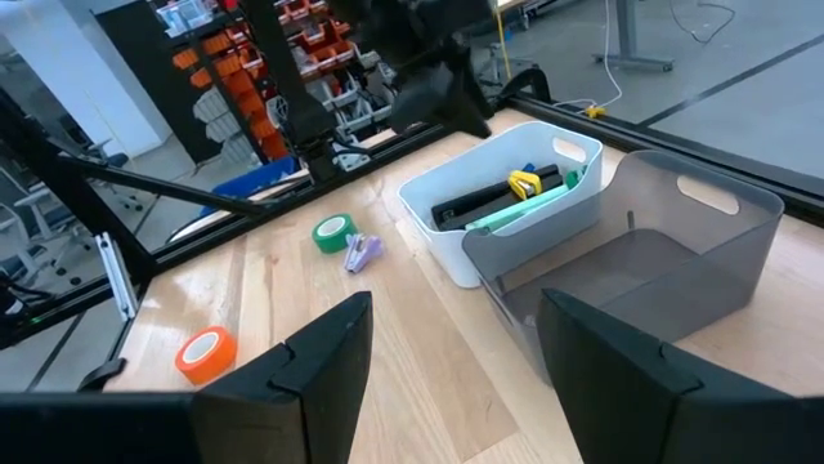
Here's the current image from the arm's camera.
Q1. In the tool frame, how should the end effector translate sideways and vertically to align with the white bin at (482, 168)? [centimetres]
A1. You'd move 7.2 cm right and 4.7 cm down.

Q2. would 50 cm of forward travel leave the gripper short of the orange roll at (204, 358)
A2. no

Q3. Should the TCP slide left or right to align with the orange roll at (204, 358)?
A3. I'd say left.

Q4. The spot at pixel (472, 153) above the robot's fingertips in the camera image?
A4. Yes.

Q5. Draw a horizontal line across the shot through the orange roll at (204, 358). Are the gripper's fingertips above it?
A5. Yes.

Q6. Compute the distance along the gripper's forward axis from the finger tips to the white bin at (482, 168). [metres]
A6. 0.410 m or so.

